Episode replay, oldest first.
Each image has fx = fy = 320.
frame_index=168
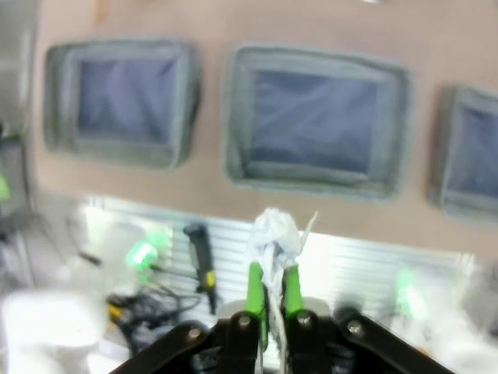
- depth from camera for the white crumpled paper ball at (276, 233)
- About 13 centimetres.
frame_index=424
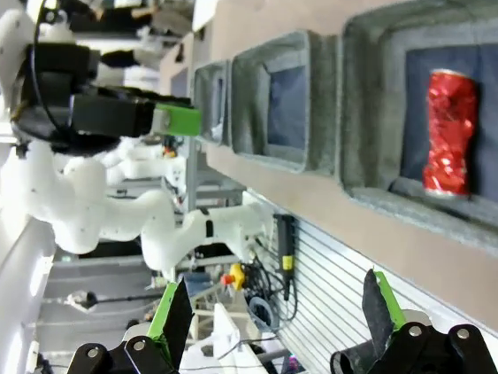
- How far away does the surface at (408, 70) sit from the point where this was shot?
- Approximately 35 centimetres.
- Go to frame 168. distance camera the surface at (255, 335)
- Around 10 centimetres.
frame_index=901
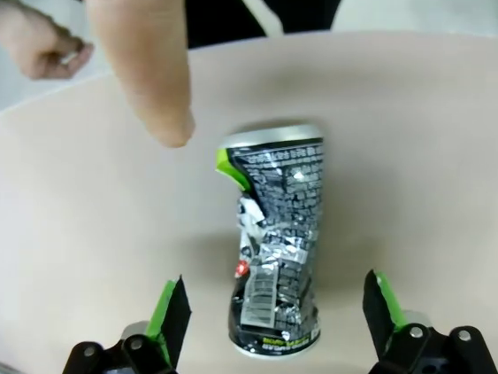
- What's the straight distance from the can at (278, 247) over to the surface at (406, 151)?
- My estimate is 9 centimetres.
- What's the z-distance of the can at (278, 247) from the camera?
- I'd estimate 14 centimetres.
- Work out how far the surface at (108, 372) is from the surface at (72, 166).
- Looks like 16 centimetres.
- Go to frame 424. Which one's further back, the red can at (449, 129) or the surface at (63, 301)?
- The surface at (63, 301) is farther.
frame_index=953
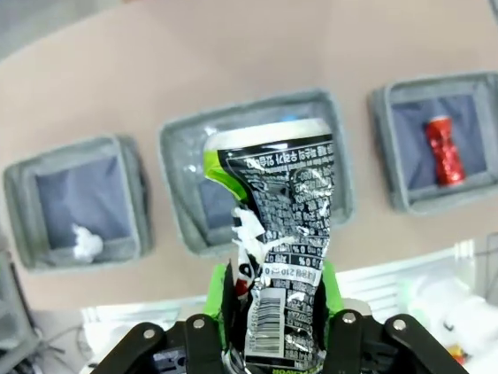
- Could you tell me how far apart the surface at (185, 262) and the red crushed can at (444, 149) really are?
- Close to 52 centimetres.
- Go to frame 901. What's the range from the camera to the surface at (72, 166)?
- Its depth is about 20 centimetres.
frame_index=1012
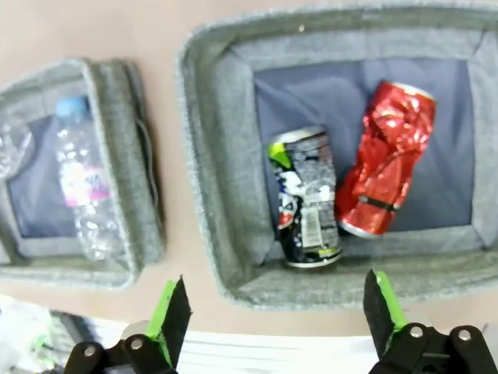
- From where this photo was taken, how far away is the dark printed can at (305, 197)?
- 25 centimetres or so.
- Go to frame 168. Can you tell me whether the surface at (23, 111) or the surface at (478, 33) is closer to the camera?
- That would be the surface at (478, 33).
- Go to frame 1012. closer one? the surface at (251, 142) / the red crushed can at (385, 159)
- The red crushed can at (385, 159) is closer.
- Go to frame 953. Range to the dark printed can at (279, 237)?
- Roughly 11 centimetres.
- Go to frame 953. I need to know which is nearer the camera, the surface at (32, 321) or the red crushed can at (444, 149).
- Should be the red crushed can at (444, 149).
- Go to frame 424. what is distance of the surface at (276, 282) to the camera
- Approximately 99 centimetres.
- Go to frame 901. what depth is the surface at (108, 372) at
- Estimated at 9 centimetres.
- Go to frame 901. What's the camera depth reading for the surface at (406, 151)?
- 16 centimetres or so.
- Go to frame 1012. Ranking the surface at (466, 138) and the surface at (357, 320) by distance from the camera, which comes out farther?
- I'd go with the surface at (357, 320).
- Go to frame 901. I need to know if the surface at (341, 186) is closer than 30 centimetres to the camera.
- Yes.
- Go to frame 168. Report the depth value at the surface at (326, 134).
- I'd estimate 54 centimetres.
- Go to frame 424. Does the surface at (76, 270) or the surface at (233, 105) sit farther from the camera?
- Farther: the surface at (76, 270)
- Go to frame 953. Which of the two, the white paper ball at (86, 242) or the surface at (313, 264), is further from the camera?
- Probably the white paper ball at (86, 242).
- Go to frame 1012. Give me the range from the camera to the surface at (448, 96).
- It's roughly 25 centimetres from the lens.
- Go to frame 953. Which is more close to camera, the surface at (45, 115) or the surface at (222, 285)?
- The surface at (222, 285), by the look of it.
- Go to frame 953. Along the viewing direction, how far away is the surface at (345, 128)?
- That's 56 centimetres.
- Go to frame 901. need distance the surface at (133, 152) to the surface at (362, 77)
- Roughly 14 centimetres in a straight line.
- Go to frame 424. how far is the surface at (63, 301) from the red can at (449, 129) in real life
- Approximately 488 centimetres.
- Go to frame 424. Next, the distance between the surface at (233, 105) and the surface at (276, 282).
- Around 57 centimetres.
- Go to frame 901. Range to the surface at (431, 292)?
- Roughly 17 centimetres.
